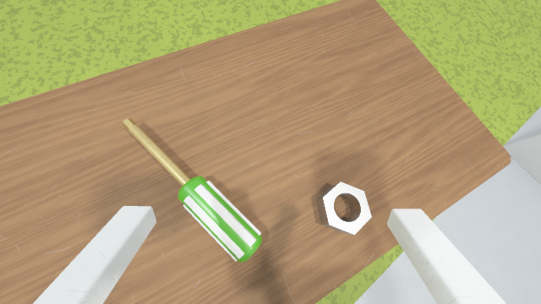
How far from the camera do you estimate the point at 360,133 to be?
0.759 ft

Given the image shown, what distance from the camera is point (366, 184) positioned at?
0.700ft

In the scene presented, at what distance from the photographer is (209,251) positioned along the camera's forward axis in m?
0.179

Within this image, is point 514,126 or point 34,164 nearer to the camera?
point 34,164

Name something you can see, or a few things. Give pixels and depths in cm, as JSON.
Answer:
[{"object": "screwdriver", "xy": [206, 203], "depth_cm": 16.6}, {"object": "nut", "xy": [354, 203], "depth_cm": 19.4}]

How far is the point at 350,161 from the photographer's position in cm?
22.0

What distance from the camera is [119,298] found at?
163mm

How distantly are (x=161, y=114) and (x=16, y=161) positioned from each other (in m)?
0.124

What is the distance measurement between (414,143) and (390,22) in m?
0.178

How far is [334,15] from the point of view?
28.6 centimetres

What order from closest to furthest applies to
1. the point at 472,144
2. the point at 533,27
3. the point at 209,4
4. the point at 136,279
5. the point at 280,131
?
the point at 136,279 < the point at 280,131 < the point at 472,144 < the point at 209,4 < the point at 533,27

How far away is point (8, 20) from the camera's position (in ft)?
0.756

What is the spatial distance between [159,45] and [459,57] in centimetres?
38.0

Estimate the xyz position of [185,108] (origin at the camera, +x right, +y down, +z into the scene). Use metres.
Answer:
(-0.087, -0.045, 0.219)

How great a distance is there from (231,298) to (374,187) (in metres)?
0.164

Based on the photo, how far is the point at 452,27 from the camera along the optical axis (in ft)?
0.997

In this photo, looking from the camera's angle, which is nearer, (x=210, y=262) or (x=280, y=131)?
(x=210, y=262)

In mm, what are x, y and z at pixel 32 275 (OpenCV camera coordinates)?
(-179, 93, 161)
